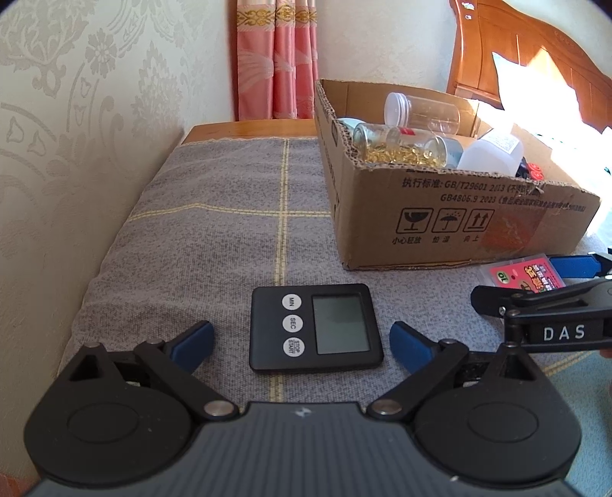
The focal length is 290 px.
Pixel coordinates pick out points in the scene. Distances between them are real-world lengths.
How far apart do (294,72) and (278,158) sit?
607mm

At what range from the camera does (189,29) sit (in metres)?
0.318

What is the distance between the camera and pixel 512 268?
0.177 meters

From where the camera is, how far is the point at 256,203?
0.231 m

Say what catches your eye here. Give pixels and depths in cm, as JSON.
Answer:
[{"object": "box", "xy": [459, 222], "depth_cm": 15.7}, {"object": "black digital timer", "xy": [316, 327], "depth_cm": 15.0}]

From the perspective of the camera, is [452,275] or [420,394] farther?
[452,275]

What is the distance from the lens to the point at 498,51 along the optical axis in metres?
0.838

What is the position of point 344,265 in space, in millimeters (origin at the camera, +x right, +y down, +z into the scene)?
(26, 6, 183)

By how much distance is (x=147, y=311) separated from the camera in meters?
0.151

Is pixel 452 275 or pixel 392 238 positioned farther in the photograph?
pixel 452 275

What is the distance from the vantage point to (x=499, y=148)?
16.5cm

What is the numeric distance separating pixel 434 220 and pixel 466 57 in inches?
52.11

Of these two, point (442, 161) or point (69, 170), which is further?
point (442, 161)

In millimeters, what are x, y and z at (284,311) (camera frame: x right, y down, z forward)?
(-10, 30, 156)

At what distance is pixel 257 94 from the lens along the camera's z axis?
70.3 centimetres

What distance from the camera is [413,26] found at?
3.095 feet

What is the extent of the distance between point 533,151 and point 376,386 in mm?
317

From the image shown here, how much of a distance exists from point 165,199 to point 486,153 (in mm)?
266
